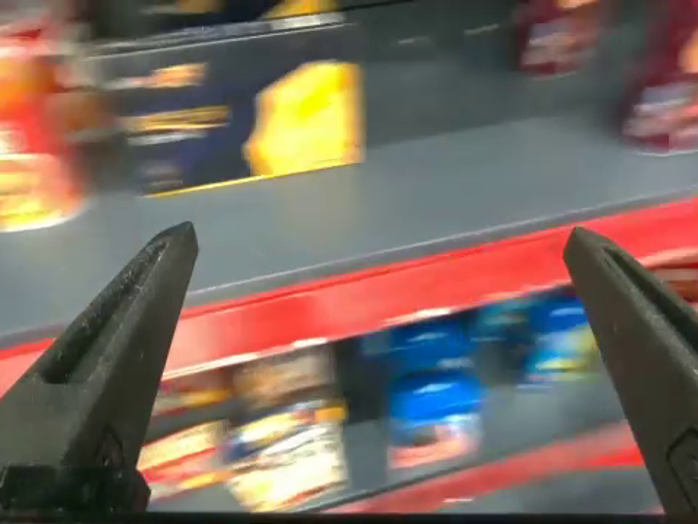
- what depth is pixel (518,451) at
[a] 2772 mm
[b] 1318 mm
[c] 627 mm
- [c] 627 mm
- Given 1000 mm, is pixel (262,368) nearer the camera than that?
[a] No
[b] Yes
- [b] Yes
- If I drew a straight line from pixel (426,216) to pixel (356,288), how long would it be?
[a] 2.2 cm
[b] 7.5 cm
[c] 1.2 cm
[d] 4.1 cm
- [b] 7.5 cm
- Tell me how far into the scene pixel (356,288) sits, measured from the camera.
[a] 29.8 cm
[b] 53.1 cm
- [a] 29.8 cm
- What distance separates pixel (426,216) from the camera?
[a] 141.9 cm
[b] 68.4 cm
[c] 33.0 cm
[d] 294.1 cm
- [c] 33.0 cm
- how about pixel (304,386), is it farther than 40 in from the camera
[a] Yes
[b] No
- [b] No
